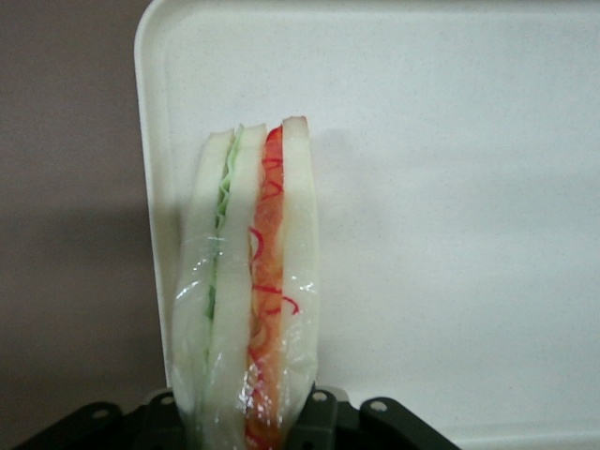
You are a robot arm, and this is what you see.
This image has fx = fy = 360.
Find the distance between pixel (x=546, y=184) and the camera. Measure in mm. It's about 204 mm away.
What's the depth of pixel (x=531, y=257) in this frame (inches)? Around 8.3 in.
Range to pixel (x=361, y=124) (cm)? It's about 19.0 cm away.
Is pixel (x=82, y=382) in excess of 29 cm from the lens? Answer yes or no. no
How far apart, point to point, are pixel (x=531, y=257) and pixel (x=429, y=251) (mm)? I get 61 mm.
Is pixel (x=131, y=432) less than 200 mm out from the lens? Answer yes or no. yes
